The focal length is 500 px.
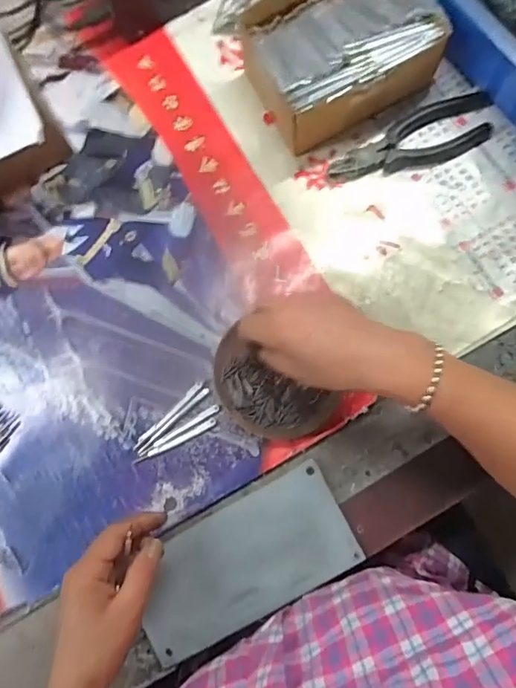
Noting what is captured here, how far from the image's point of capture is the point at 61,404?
0.481m

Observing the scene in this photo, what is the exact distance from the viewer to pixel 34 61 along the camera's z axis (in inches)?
21.29

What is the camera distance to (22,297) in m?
0.505

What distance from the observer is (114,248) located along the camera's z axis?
0.506 metres

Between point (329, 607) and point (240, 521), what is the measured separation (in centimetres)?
12.1

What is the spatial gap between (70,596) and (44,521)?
0.396 ft

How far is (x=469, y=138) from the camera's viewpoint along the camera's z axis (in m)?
0.489

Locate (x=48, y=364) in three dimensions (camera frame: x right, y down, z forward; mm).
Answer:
(-204, 20, 491)

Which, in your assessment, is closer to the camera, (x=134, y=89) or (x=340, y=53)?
(x=340, y=53)

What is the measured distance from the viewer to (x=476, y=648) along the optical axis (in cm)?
26.6

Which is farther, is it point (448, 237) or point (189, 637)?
point (448, 237)

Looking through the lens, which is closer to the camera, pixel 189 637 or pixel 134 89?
pixel 189 637

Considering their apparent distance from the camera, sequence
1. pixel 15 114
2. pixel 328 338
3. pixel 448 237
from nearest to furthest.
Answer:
pixel 328 338 → pixel 15 114 → pixel 448 237

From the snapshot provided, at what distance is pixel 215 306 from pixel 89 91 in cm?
27.6

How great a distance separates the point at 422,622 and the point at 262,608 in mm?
166

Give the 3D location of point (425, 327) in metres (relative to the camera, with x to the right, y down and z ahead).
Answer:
(0.155, -0.016, 0.466)

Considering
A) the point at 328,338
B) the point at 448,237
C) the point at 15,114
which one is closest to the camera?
the point at 328,338

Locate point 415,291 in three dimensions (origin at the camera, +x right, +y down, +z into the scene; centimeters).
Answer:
(14.8, -4.9, 47.3)

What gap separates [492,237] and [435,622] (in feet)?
1.125

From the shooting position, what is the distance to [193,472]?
46.2cm

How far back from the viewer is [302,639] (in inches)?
13.24

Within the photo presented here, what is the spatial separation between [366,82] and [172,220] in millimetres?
220

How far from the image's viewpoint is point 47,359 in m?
0.492
